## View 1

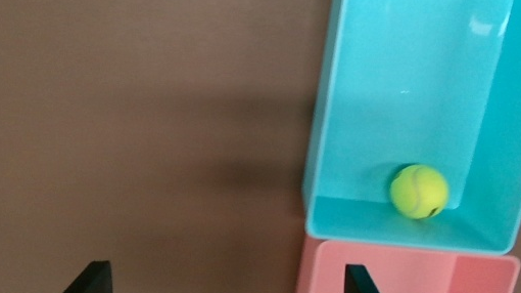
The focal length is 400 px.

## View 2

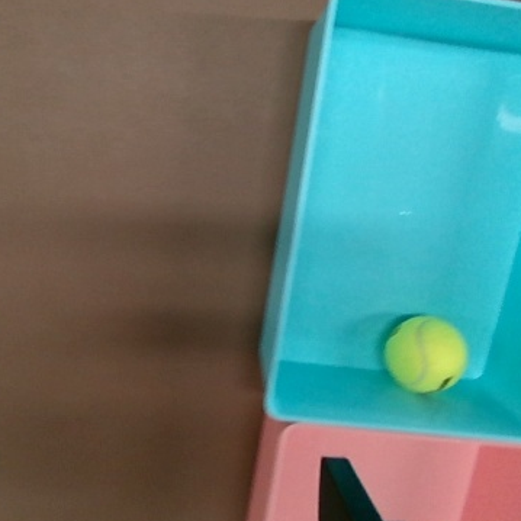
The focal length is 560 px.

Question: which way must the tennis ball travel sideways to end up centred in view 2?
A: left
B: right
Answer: A

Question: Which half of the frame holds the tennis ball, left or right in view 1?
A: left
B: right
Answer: B

